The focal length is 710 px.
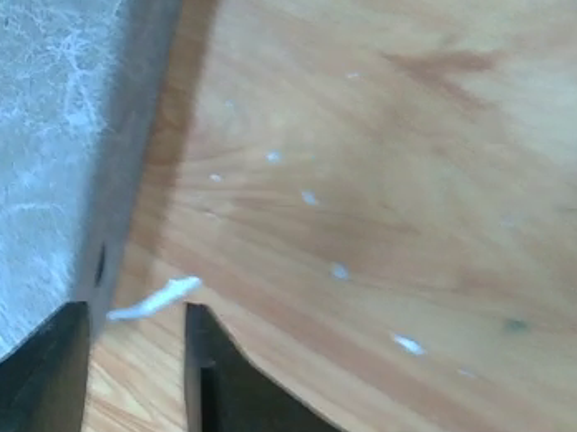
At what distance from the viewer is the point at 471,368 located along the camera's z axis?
0.629 feet

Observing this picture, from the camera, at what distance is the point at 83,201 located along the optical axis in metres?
0.157

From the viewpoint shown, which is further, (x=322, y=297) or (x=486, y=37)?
(x=322, y=297)

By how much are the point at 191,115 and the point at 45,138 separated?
0.042m

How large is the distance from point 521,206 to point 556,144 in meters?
0.016

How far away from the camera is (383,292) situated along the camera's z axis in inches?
7.45

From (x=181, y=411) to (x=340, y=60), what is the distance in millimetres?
113

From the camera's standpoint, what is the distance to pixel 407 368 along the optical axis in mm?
195

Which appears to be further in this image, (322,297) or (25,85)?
(322,297)

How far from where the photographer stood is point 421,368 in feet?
0.637

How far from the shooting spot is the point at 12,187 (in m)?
0.159

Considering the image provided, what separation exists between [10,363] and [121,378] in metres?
0.116

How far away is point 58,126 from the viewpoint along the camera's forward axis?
0.499 feet

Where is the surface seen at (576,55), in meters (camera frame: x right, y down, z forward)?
(0.060, -0.034, 0.164)

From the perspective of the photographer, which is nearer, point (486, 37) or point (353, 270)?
point (486, 37)

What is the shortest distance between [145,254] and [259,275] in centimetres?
3.3

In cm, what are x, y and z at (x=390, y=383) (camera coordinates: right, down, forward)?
(2.6, 4.5, 19.7)

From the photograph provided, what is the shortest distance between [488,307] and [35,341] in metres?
0.115

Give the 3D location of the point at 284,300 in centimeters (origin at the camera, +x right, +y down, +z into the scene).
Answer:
(-0.2, 2.3, 19.5)

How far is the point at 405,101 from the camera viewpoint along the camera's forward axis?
0.568ft

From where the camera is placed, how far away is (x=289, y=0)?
170mm
